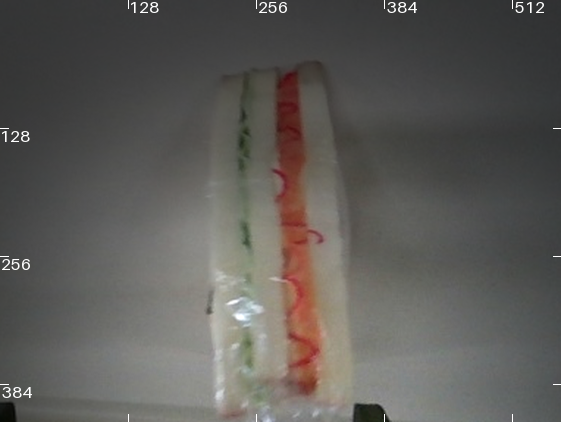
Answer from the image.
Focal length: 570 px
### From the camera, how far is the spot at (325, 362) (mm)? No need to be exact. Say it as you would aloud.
One hundred ninety-two millimetres.

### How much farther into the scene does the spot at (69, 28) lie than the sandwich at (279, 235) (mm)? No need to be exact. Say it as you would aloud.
Sixty millimetres.

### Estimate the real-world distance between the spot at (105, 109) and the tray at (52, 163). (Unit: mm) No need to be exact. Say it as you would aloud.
Thirty-nine millimetres.

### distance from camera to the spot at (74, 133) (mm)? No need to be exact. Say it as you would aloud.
Two hundred sixty-nine millimetres.

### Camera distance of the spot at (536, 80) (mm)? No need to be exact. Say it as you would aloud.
Two hundred sixty-three millimetres.

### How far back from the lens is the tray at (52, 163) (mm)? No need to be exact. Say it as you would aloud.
Two hundred seventy-four millimetres.

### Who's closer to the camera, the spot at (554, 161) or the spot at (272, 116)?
The spot at (272, 116).

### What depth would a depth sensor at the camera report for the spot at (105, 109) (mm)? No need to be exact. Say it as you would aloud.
Two hundred sixty-six millimetres.

